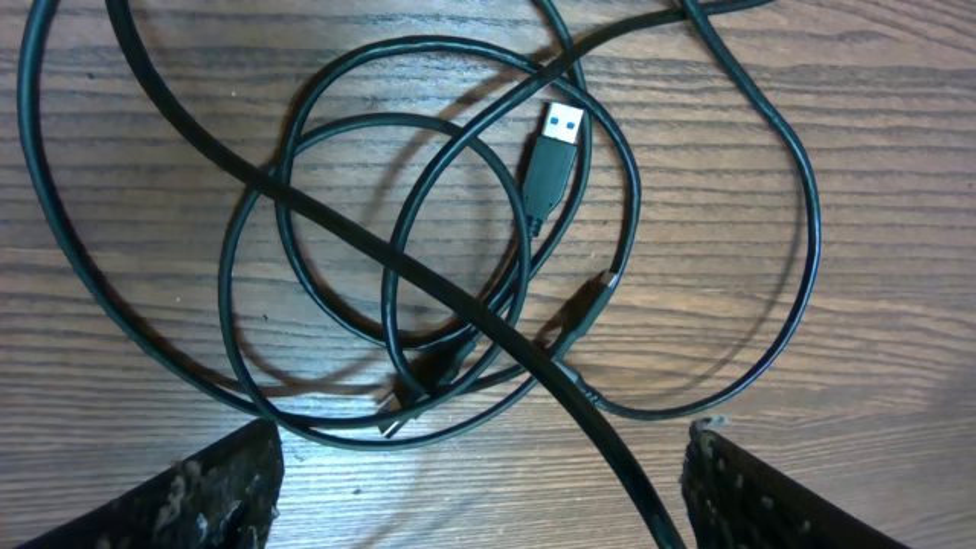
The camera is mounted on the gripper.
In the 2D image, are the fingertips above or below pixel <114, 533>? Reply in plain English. In the 2D image, the fingertips are above pixel <114, 533>.
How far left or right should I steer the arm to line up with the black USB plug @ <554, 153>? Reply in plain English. Maybe 2.4 centimeters to the right.
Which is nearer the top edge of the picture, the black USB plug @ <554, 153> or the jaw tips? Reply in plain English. The black USB plug @ <554, 153> is closer to the top edge than the jaw tips.
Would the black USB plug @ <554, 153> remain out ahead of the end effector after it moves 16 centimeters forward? No.
